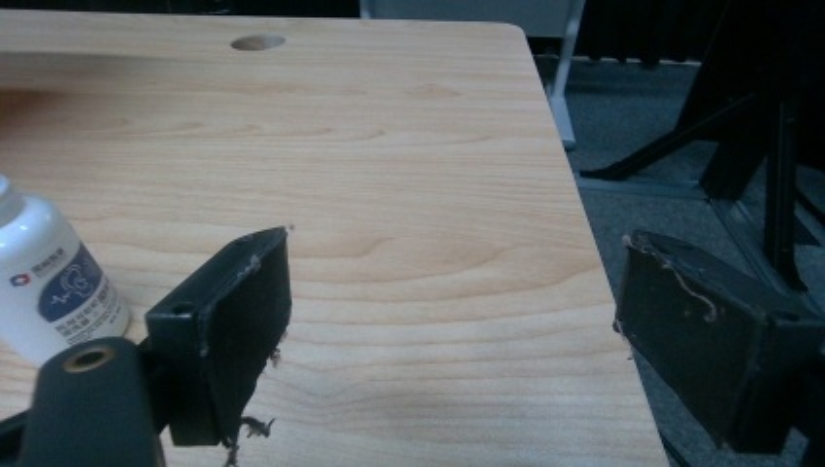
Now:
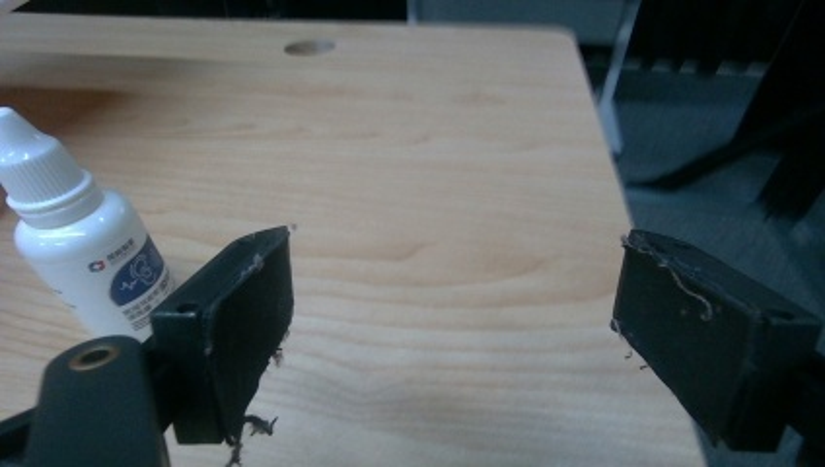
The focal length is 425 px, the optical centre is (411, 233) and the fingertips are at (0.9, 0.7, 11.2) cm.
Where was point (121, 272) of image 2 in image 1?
[51, 285]
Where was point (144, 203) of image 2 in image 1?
[79, 210]
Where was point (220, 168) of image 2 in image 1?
[165, 170]
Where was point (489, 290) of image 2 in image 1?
[449, 283]
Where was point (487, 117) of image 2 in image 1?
[442, 110]
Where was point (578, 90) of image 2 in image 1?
[531, 81]
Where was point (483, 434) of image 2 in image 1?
[448, 427]
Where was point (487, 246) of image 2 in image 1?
[446, 238]
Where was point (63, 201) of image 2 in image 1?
out of view
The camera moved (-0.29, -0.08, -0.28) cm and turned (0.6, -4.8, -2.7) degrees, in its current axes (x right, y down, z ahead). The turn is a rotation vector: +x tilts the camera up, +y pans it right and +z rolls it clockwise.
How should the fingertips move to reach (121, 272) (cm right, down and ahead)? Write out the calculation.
Same point in image 1: (51, 285)
Lens distortion: small
Without the rotation = (51, 285) rotated by (-0.6, 4.8, 2.7) degrees = (106, 271)
Disparity in x = 106 − 121 = -15 px
Pixels from centre = 106 − 411 = -305 px
Depth = (focal length × move right − pixels from centre × move ahead) ÷ disparity = (425 × (-0.29) − (-305) × (-0.28)) ÷ (-15) = (-123.25 − 85.4) ÷ (-15) = -208.65 ÷ (-15) = 13.9 cm
Right of the camera = (x − centre x) × depth ÷ focal length = (121 − 411) × 13.9 ÷ 425 = -9.5 cm
Down from the camera = (y − centre y) × depth ÷ focal length = (272 − 233) × 13.9 ÷ 425 = 1.3 cm
Offset = (right, down, depth) − fingertips = (-9.5, 1.3, 13.9) − (0.9, 0.7, 11.2) = (-10.4, 0.6, 2.7) cm
Between the fingers? no
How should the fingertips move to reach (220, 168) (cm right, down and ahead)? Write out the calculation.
Same point in image 1: (165, 170)
Lens distortion: small
Without the rotation = (165, 170) rotated by (-0.6, 4.8, 2.7) degrees = (214, 167)
Disparity in x = 214 − 220 = -6 px, too small to triangulate
Estimated depth ≈ 24.3 cm
Right of the camera = (x − centre x) × depth ÷ focal length = (220 − 411) × 24.3 ÷ 425 = -10.9 cm
Down from the camera = (y − centre y) × depth ÷ focal length = (168 − 233) × 24.3 ÷ 425 = -3.7 cm
Offset = (right, down, depth) − fingertips = (-10.9, -3.7, 24.3) − (0.9, 0.7, 11.2) = (-11.8, -4.4, 13.1) cm
Between the fingers? no
